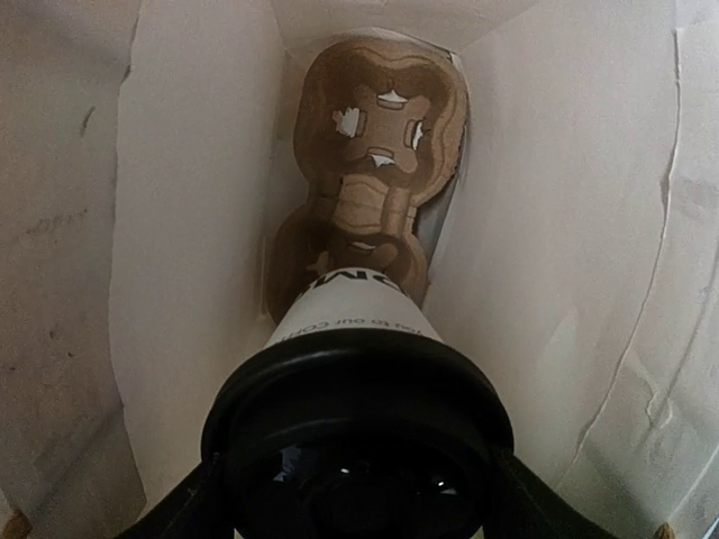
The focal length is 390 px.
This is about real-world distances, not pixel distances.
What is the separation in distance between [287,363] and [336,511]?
0.108 feet

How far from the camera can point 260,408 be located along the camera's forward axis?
7.7 cm

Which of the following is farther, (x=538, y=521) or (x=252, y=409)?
(x=252, y=409)

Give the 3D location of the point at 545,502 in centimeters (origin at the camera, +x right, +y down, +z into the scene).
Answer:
(3.8, 4.5, 5.9)

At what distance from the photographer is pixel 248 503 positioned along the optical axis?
73 millimetres

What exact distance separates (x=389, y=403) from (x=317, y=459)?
18 mm

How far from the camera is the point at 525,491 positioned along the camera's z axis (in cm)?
6.3

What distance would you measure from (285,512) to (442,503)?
33 millimetres

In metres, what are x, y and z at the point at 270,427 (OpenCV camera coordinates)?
(-0.016, 0.031, 0.071)

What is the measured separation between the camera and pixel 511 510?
6.3 cm

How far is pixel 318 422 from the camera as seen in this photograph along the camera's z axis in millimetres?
68

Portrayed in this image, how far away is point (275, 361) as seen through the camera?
0.261 ft

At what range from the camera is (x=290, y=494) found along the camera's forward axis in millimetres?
69

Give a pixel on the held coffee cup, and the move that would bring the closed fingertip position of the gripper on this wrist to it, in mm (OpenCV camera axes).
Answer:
(357,417), offset (-1, -27, -25)

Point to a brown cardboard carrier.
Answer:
(376,146)

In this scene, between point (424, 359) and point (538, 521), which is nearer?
point (538, 521)

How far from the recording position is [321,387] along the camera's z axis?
7.5cm
